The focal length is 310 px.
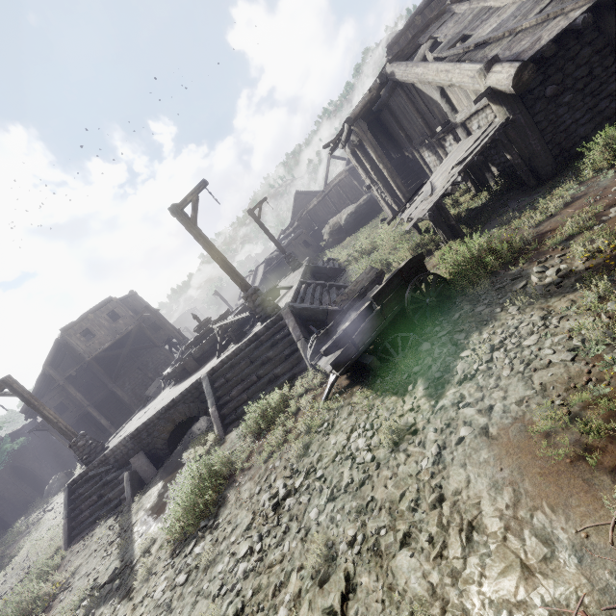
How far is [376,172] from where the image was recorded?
1495 cm

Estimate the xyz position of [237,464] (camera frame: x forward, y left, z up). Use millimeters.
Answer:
(7070, 1624, -3590)

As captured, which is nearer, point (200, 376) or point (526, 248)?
point (526, 248)

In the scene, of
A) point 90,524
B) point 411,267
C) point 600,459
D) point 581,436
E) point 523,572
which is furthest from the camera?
point 90,524

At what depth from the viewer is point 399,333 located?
20.3ft

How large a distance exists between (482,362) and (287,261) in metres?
16.4

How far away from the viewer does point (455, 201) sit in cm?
1187

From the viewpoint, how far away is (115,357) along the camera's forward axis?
27203 millimetres

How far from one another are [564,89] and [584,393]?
8.52 m

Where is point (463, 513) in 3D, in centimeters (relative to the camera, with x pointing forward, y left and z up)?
(296, -149, -197)

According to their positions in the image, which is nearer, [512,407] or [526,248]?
[512,407]

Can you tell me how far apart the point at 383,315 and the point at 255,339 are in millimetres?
5002

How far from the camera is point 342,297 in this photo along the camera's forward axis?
25.5 feet

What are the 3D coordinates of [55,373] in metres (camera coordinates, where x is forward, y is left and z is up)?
(24.66, 20.23, -5.28)

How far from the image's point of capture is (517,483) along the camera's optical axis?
9.34 ft

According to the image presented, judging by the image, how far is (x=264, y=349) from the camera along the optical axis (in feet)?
31.5

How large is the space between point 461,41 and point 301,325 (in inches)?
470

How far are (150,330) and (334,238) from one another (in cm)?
1972

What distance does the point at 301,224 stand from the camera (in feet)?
136

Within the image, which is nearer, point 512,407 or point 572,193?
point 512,407

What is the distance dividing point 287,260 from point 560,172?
14.4 metres

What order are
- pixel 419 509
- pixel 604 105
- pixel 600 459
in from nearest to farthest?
pixel 600 459, pixel 419 509, pixel 604 105

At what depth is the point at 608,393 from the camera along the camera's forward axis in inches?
115
